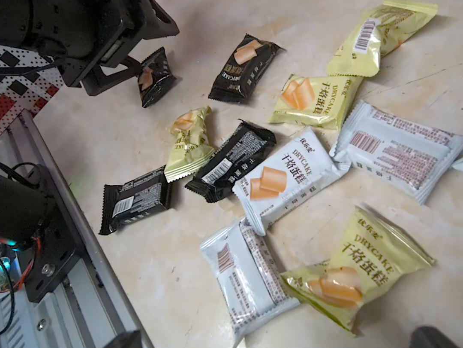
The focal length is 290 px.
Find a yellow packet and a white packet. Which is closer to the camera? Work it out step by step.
Yellow packet: pixel (358, 273), depth ≈ 16.1 cm
White packet: pixel (247, 278), depth ≈ 19.9 cm
Compare the depths: 16.1 < 19.9
Closer to the camera: yellow packet
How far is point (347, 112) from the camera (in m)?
0.242
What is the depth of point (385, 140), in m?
0.205
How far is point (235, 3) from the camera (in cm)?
39.9
